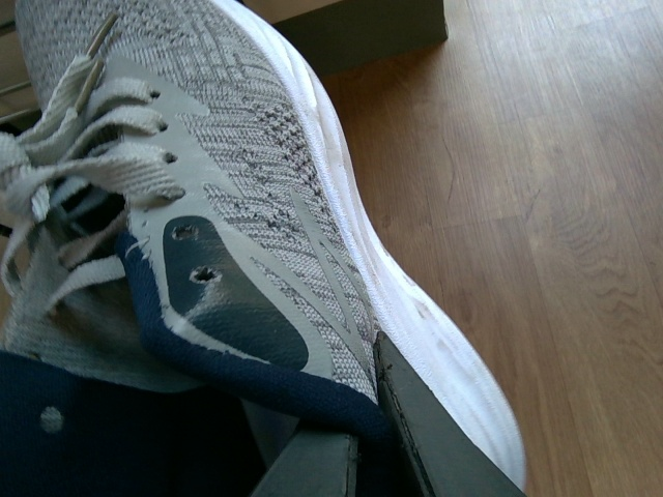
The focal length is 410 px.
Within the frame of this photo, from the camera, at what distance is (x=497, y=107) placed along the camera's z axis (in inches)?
23.45

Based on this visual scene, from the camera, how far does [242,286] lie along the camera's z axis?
7.3cm

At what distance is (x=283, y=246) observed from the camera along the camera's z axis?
0.085 meters

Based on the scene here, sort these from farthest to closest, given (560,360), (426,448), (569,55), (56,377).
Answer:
(569,55), (560,360), (56,377), (426,448)

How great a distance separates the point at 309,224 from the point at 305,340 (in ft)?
0.107

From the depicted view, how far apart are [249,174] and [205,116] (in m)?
0.026

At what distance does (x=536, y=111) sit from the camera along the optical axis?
577 mm

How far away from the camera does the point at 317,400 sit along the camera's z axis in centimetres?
6.4

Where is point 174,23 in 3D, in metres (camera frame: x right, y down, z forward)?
(-0.049, -0.072, 0.128)

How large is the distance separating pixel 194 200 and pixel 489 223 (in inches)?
20.44

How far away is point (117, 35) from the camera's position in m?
0.129

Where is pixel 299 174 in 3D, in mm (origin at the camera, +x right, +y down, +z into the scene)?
(-8, -21, 108)

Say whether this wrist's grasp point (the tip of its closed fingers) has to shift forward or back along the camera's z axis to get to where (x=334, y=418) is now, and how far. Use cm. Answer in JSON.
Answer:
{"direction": "back", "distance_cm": 3.6}

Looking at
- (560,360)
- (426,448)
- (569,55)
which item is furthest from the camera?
(569,55)

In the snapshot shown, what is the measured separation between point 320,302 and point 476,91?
0.630 metres

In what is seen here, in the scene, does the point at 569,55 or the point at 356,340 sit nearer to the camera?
the point at 356,340

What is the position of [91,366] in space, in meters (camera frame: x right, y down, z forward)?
(-0.060, 0.028, 0.102)

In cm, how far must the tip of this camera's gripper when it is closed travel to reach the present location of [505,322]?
45.3

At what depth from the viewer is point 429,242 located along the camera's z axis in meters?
0.561

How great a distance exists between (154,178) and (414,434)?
72mm

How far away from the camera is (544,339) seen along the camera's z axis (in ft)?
1.579

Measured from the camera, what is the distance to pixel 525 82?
0.597m

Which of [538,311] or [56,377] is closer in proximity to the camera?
[56,377]

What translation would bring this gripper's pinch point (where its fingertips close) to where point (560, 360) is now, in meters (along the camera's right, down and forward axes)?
(0.255, 0.101, 0.368)

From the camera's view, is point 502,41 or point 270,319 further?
point 502,41

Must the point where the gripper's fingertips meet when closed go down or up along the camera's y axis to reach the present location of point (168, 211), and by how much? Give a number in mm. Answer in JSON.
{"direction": "up", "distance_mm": 31}
